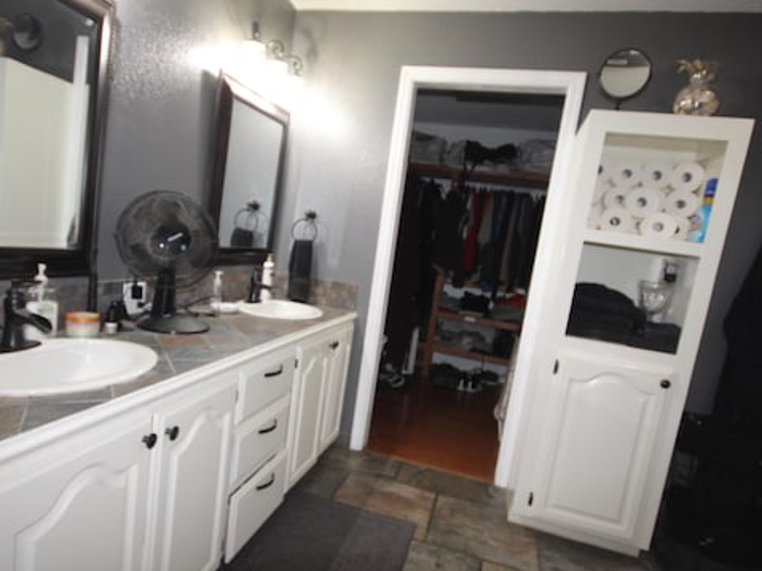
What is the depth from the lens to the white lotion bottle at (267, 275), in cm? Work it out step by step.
Edges: (269, 253), (264, 302)
Physical span across the view ~ 25.1 cm
Apparent span = sqrt((269 - 264)**2 + (302 - 253)**2) = 49 px
Focal length ~ 450 px
Depth = focal length * physical span / apparent span = 450 * 25.1 / 49 = 230.5 cm
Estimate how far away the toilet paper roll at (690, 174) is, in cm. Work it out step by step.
Edges: (671, 176), (705, 176)
Physical span across the view ~ 14.0 cm
Apparent span = 705 - 671 = 34 px
Depth = focal length * physical span / apparent span = 450 * 14.0 / 34 = 185.3 cm
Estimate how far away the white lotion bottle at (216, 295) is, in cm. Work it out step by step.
Edges: (217, 270), (215, 314)
Physical span across the view ~ 20.0 cm
Apparent span = sqrt((217 - 215)**2 + (314 - 270)**2) = 44 px
Depth = focal length * physical span / apparent span = 450 * 20.0 / 44 = 204.5 cm
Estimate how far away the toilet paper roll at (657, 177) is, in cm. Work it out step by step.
Edges: (640, 175), (672, 175)
Physical span across the view ~ 13.4 cm
Apparent span = 672 - 640 = 32 px
Depth = focal length * physical span / apparent span = 450 * 13.4 / 32 = 188.4 cm
